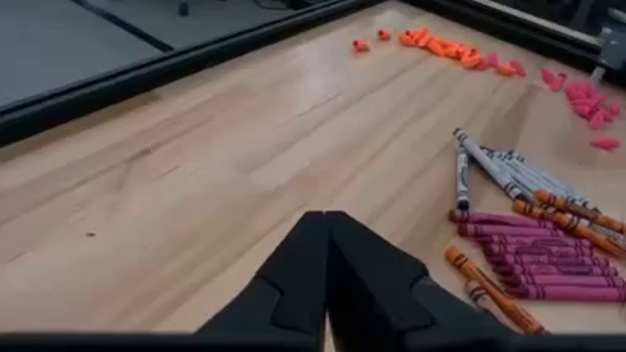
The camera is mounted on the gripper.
### Tell me the distance from the viewpoint to the point at (61, 265).
1) 154 mm
2) 262 mm
3) 447 mm
2) 262 mm

### Can you tell if the point at (567, 38) is closer to the camera than the point at (594, 270)?
1) Yes
2) No
2) No

### Estimate the camera's range to the point at (344, 208).
1) 125 mm
2) 209 mm
3) 349 mm
3) 349 mm

### I want to know how far the point at (28, 110) is from the camera.
1) 334 mm
2) 558 mm
3) 931 mm
1) 334 mm

### Say which is nearer to the lens: the point at (153, 0) or the point at (454, 125).
1) the point at (153, 0)
2) the point at (454, 125)
2) the point at (454, 125)

### I'm wondering how far the point at (567, 38) is from the point at (454, 125).
1) 359 mm
2) 122 mm
3) 210 mm
4) 617 mm
1) 359 mm

### Let me check the distance from the point at (28, 110) to the point at (153, 0).
1) 3977 mm
2) 2316 mm
2) 2316 mm

